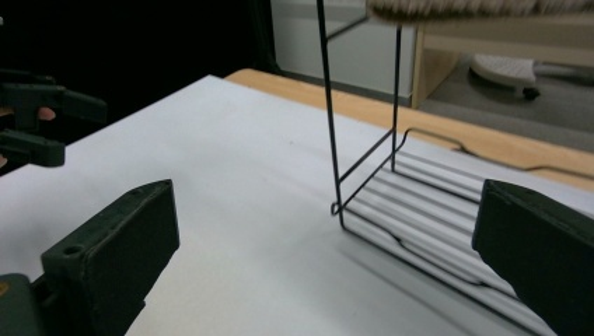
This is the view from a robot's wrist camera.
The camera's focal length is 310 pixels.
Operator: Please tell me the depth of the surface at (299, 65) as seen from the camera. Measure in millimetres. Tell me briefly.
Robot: Measured from the camera, the surface at (299, 65) is 1886 mm away.
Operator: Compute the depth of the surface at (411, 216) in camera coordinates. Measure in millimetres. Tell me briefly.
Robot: The distance between the lens and the surface at (411, 216) is 315 mm.
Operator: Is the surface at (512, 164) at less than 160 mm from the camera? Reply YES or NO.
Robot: NO
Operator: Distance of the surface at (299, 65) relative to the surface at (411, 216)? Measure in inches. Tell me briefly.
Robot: Measured in 3D, the distance from the surface at (411, 216) to the surface at (299, 65) is 67.6 in.
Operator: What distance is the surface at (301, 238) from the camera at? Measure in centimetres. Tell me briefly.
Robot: The estimated depth of the surface at (301, 238) from the camera is 31.5 cm.
